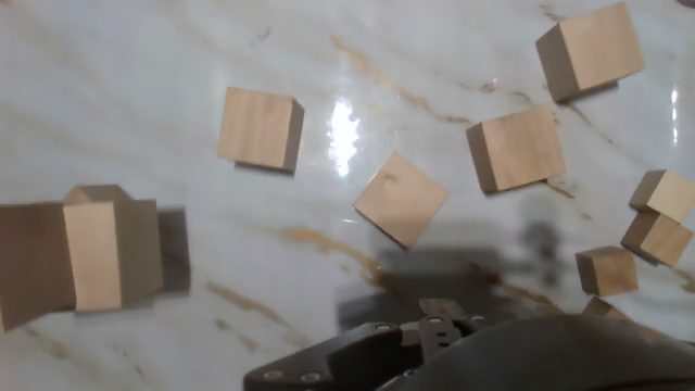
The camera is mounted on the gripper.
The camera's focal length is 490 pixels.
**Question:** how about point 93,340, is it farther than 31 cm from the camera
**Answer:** yes

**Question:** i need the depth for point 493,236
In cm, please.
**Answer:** around 39.3 cm

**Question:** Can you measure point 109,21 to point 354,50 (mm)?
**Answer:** around 197 mm

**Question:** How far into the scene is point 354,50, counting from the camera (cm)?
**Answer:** around 39.3 cm

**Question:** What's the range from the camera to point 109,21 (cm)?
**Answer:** around 39.4 cm

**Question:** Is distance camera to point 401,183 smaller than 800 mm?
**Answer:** yes

